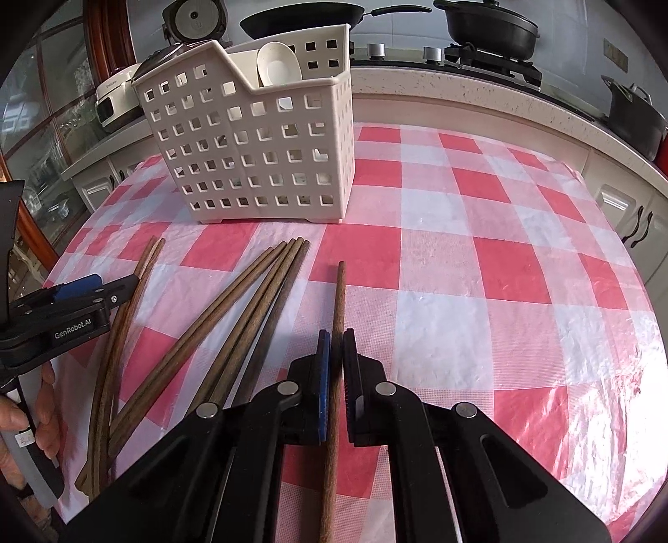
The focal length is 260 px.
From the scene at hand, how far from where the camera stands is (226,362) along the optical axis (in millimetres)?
126

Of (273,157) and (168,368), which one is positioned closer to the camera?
(168,368)

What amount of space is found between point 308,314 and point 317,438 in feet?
0.290

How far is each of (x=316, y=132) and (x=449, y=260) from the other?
0.118m

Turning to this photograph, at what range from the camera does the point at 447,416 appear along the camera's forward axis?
0.212 feet

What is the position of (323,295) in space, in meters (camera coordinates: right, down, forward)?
(-0.007, 0.011, 0.152)

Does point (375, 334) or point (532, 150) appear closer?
point (375, 334)

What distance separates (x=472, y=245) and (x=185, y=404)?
0.213 meters

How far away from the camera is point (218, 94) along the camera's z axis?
0.116m

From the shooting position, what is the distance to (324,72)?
0.156 metres

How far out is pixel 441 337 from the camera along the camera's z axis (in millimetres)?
128

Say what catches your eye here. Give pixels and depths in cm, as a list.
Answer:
- white basket (255,155): 15.1 cm

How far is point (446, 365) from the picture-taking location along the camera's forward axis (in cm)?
11.8

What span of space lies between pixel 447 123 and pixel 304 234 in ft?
0.984

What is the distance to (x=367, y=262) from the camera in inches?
6.52

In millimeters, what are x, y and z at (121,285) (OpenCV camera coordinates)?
(-157, 7, 142)

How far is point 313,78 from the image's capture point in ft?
0.527

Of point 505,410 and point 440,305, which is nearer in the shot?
point 505,410
